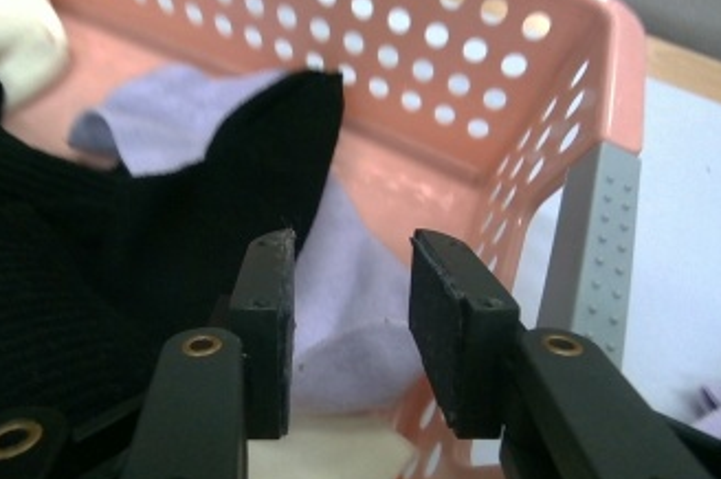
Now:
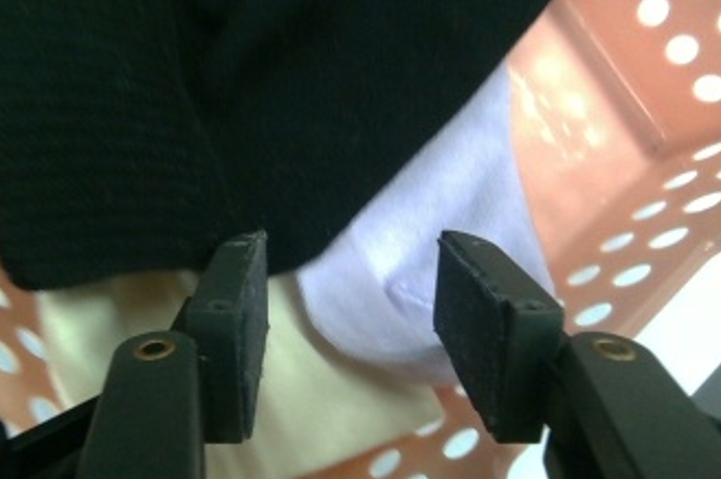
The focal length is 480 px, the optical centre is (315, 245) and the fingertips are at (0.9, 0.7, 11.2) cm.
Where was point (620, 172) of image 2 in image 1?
[462, 207]
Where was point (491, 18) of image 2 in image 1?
[304, 154]
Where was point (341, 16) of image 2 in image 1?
[196, 198]
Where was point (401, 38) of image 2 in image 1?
[246, 194]
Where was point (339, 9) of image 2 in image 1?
[194, 191]
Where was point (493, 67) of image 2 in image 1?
[323, 185]
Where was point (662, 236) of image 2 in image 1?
[497, 233]
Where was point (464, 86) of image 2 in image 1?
[308, 206]
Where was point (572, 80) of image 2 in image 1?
[393, 166]
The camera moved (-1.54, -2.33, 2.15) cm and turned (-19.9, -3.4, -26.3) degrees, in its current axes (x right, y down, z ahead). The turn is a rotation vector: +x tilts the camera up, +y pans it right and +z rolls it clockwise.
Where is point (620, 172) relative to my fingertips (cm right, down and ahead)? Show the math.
In image 1: (462, 207)
Lens distortion: small
With the camera's turn undone = (462, 207) rotated by (19.9, 3.4, 26.3) degrees = (546, 117)
Parallax in x = 546 − 620 = -74 px
Pixels from centre = 546 − 315 = 231 px
Depth = (focal length × move right − pixels from centre × move ahead) / parallax = (480 × (-1.54) − 231 × 2.15) / (-74) = (-739.2 − 496.65) / (-74) = -1235.85 / (-74) = 16.7 cm
Right of the camera = (x − centre x) × depth / focal length = (620 − 315) × 16.7 / 480 = 10.6 cm
Down from the camera = (y − centre y) × depth / focal length = (172 − 245) × 16.7 / 480 = -2.5 cm
Offset = (right, down, depth) − fingertips = (10.6, -2.5, 16.7) − (0.9, 0.7, 11.2) = (9.7, -3.2, 5.5) cm
Is that point where the fingertips would close? no
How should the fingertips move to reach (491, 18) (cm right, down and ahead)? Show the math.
In image 1: (304, 154)
Lens distortion: small
With the camera's turn undone = (304, 154) rotated by (19.9, 3.4, 26.3) degrees = (421, -21)
Parallax in x = 421 − 491 = -70 px
Pixels from centre = 421 − 315 = 106 px
Depth = (focal length × move right − pixels from centre × move ahead) / parallax = (480 × (-1.54) − 106 × 2.15) / (-70) = (-739.2 − 227.9) / (-70) = -967.1 / (-70) = 13.8 cm
Right of the camera = (x − centre x) × depth / focal length = (491 − 315) × 13.8 / 480 = 5.1 cm
Down from the camera = (y − centre y) × depth / focal length = (18 − 245) × 13.8 / 480 = -6.5 cm
Offset = (right, down, depth) − fingertips = (5.1, -6.5, 13.8) − (0.9, 0.7, 11.2) = (4.2, -7.2, 2.6) cm
Is that point where the fingertips would close? no
